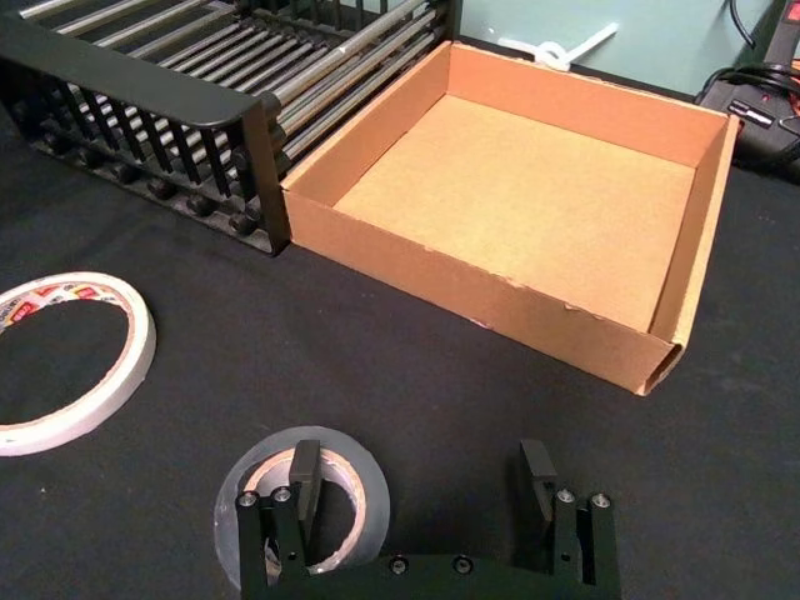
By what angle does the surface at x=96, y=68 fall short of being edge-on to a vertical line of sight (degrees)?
88
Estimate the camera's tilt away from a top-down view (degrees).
40
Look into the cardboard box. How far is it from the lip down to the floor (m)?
0.04
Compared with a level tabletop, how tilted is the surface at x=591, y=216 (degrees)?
0
